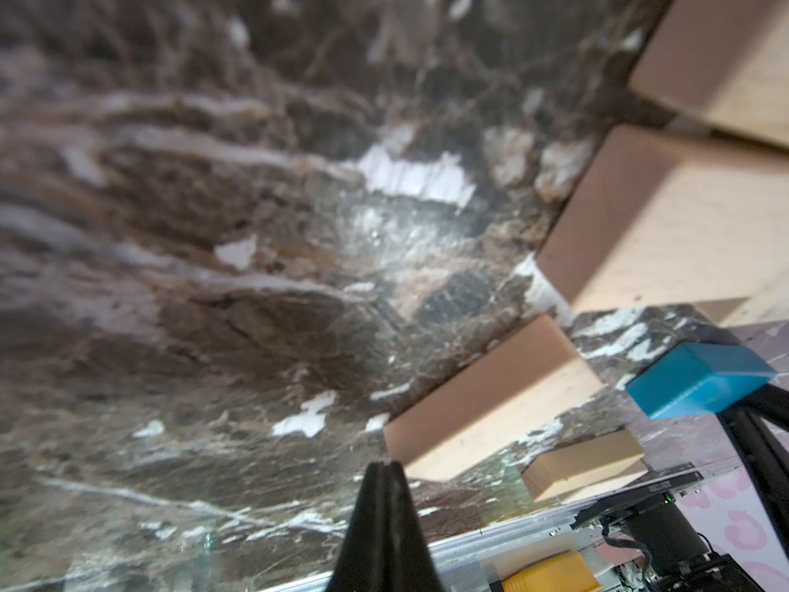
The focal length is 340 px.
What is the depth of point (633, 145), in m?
0.051
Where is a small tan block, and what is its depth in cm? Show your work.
Position in the image: (579, 464)
Opposite edges: (525, 483), (639, 445)
Apparent size = √((639 − 525)² + (483 − 445)²) = 120 px
Physical size ≈ 6.6 cm
Depth = focal length × physical size ÷ apparent size = 340 × 6.6 ÷ 120 = 18.7 cm
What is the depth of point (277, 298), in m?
0.062
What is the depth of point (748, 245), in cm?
6.5
